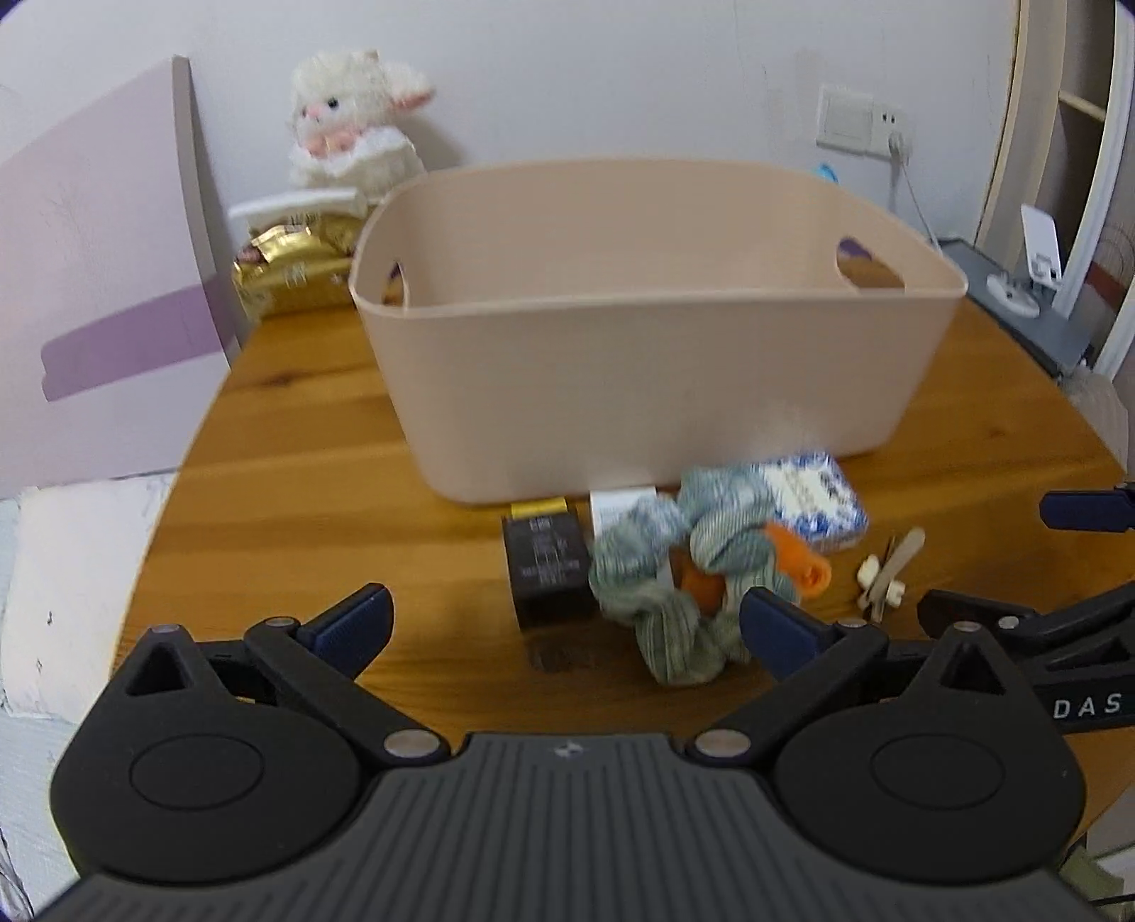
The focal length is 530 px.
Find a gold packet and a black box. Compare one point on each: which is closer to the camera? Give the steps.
Gold packet: pixel (295, 274), depth ~ 38.0 cm
Black box: pixel (550, 568), depth ~ 19.7 cm
Depths: 19.7 < 38.0
Closer: black box
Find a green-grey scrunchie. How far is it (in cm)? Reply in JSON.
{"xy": [674, 568], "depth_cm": 19.4}
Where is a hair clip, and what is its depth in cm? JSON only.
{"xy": [887, 568], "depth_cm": 21.2}
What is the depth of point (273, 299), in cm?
39.2
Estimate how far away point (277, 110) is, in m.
0.439
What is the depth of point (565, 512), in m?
0.216
